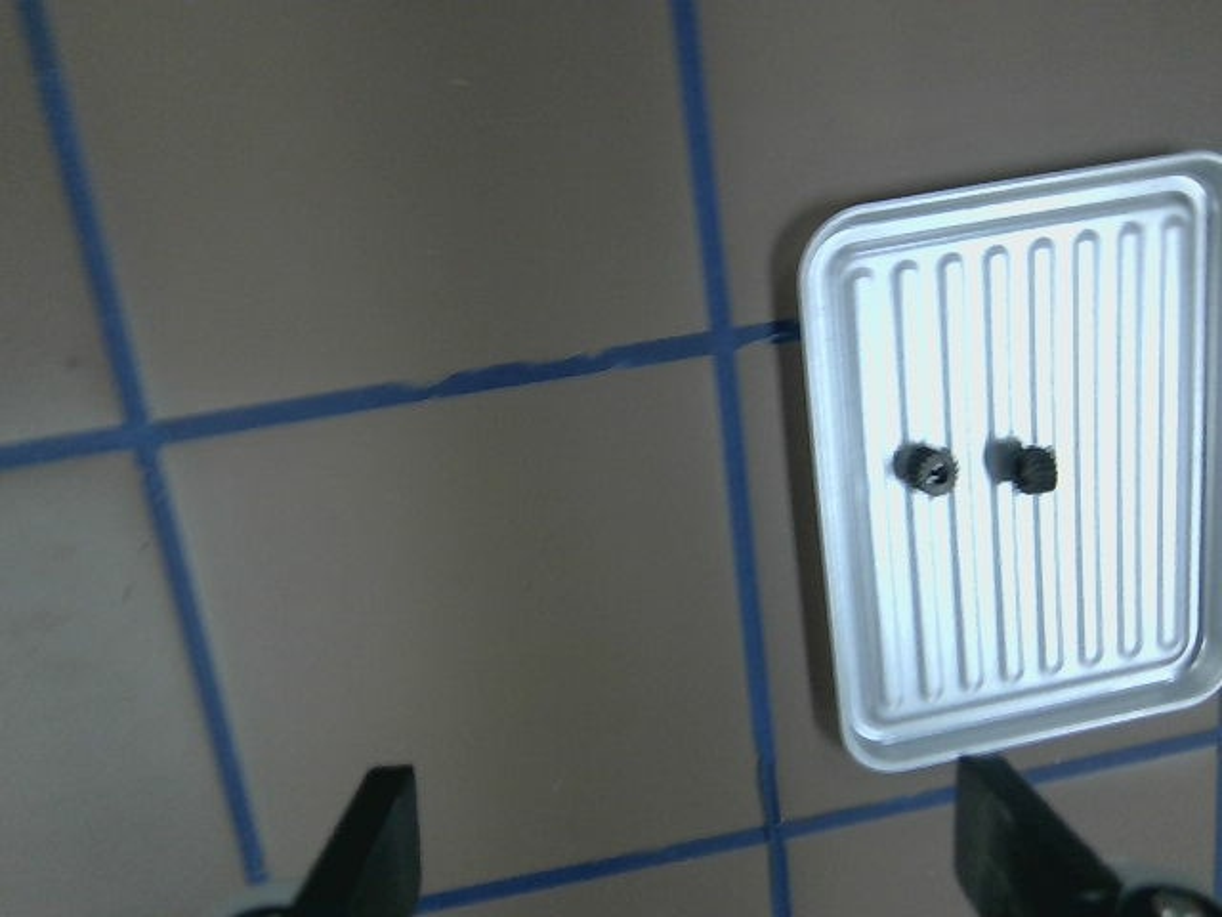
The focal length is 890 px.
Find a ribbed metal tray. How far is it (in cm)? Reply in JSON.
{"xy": [986, 323], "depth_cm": 38.6}
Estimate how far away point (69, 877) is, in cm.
40.2
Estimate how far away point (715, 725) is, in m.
0.420
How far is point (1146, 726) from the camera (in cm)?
45.0
